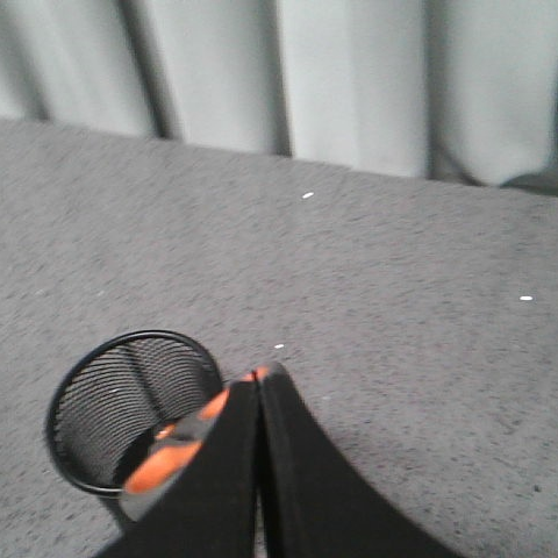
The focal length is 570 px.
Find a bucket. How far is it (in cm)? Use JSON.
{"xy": [133, 337], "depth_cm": 30.5}
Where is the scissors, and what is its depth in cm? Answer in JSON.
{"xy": [166, 459], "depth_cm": 22.6}
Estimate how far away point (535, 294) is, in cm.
41.2
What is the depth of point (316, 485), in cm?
7.4
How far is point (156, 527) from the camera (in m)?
0.066
